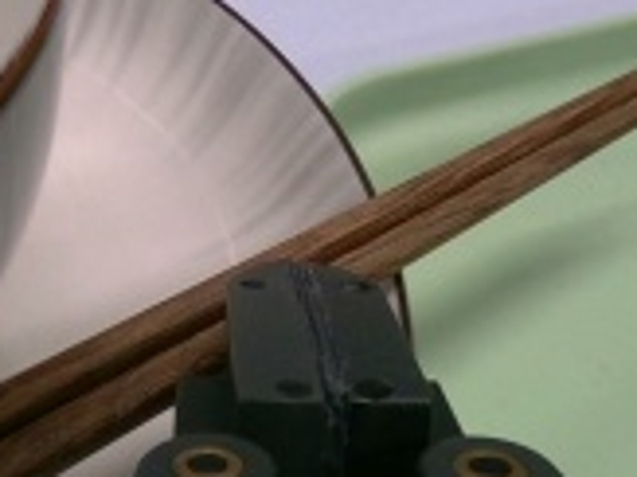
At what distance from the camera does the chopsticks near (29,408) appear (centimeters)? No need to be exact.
Approximately 9cm.

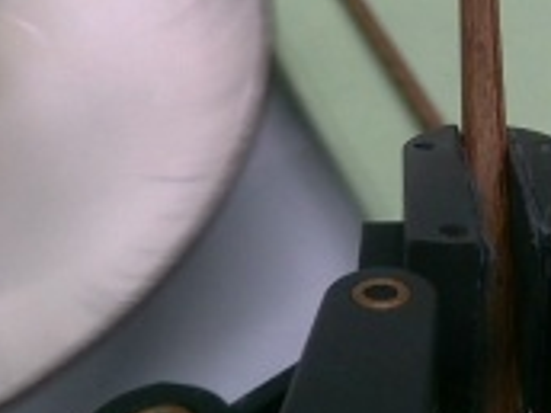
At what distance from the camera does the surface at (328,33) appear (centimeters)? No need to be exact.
Approximately 19cm.

